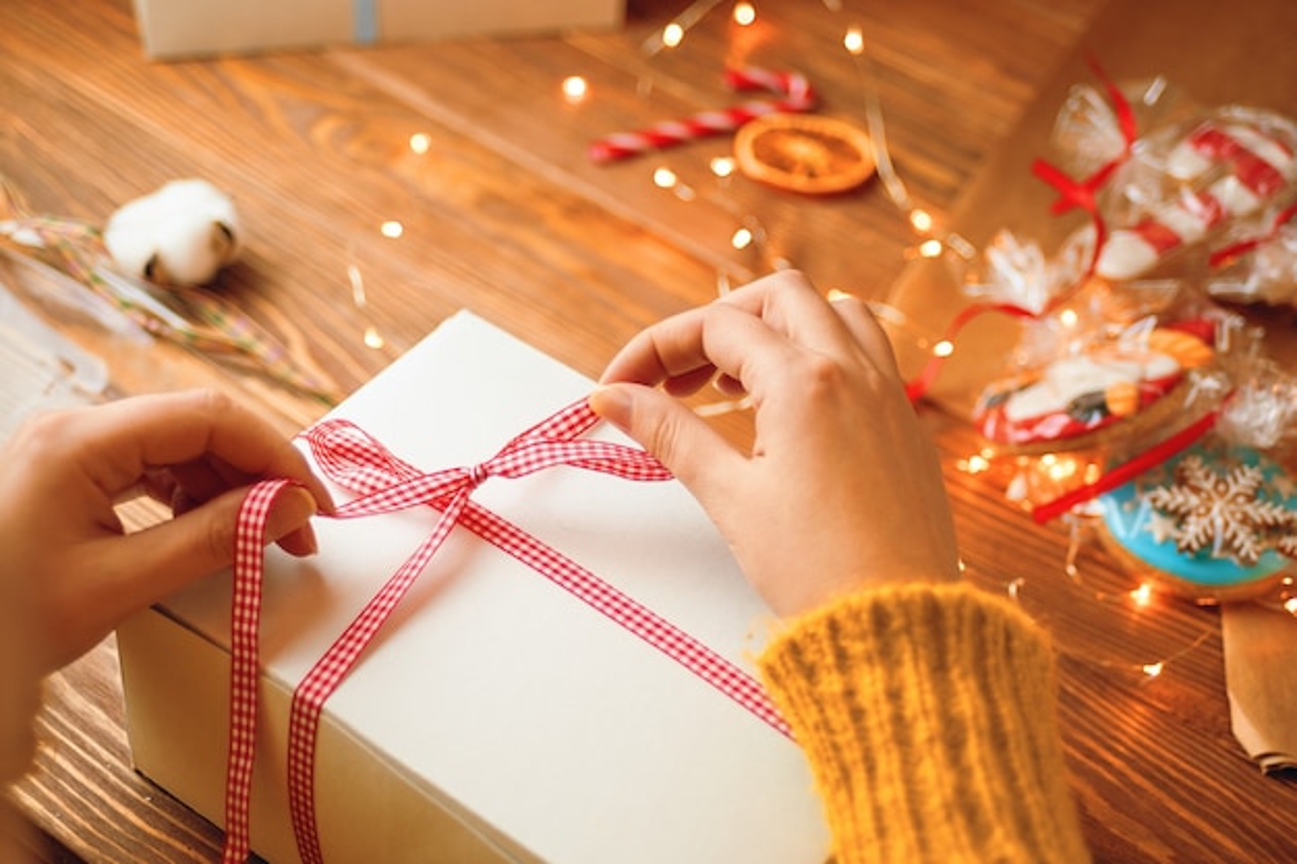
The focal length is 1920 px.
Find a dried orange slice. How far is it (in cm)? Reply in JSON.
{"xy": [804, 152], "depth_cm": 91.6}
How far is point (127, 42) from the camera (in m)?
0.904
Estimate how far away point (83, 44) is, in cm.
89.7
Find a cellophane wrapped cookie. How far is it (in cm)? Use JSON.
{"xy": [1103, 367], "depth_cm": 78.2}
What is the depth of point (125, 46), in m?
0.902
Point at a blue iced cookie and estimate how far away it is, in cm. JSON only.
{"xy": [1208, 523], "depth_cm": 74.8}
